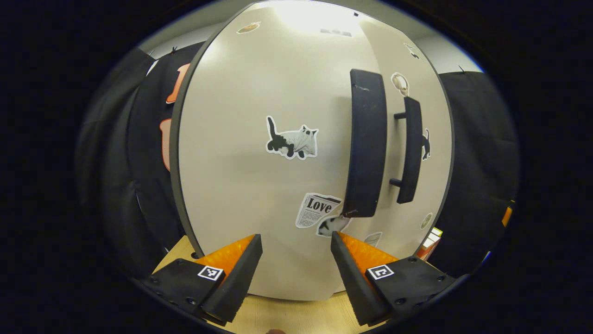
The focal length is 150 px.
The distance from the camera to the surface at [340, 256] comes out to 102mm.
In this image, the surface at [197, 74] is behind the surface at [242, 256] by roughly 42mm.
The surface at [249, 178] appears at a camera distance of 182mm.
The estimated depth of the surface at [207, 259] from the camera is 78mm.
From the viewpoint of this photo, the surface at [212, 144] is 168mm away.
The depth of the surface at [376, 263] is 76mm.
